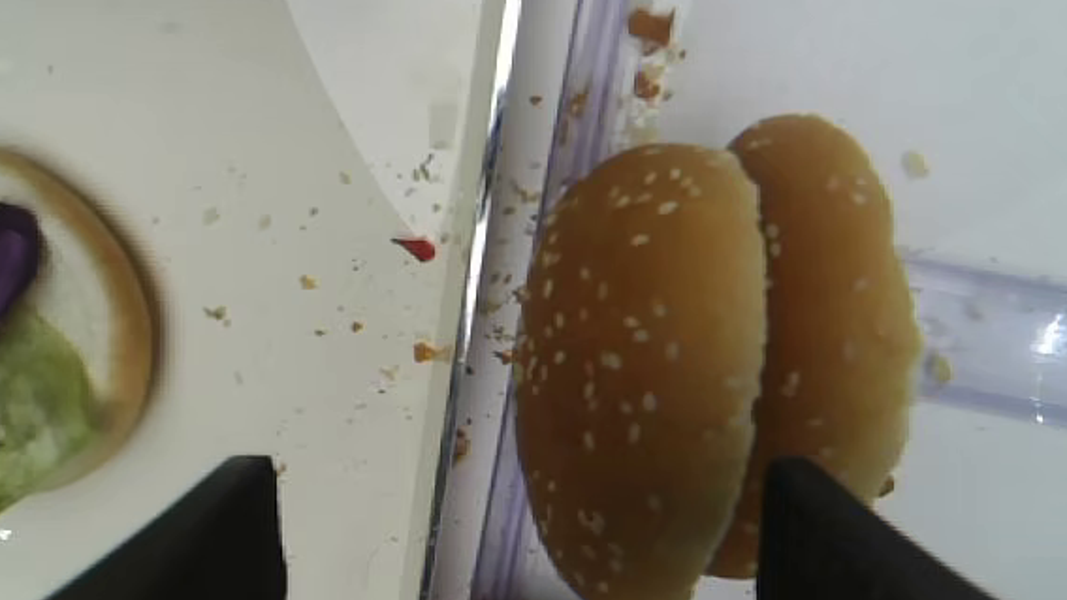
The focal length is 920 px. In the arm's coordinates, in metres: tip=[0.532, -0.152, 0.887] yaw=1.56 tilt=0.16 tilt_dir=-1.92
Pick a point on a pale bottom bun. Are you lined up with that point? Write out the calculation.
Pale bottom bun: at (838, 384)
Going straight down, the gripper lands at: (543, 438)
Offset right in the picture ~ 0.044 m
Offset up in the picture ~ 0.010 m
Picture right, in the arm's axes = (cos(yaw), sin(yaw)) = (cos(1.56), sin(1.56)) = (0.011, 1.000)
Picture up, in the arm's axes = (-sin(yaw), cos(yaw)) = (-1.000, 0.011)
Move = offset right * picture right + offset up * picture up = 0.044 * (0.011, 1.000) + 0.010 * (-1.000, 0.011) = (-0.010, 0.044) m
Target = tip + move = (0.532, -0.152) + (-0.010, 0.044) = (0.522, -0.108) m
Length of the move = sqrt((-0.010)**2 + 0.044**2) = 0.045 m
Lined up (within 0.02 m)? 0.045 >= 0.02, so no
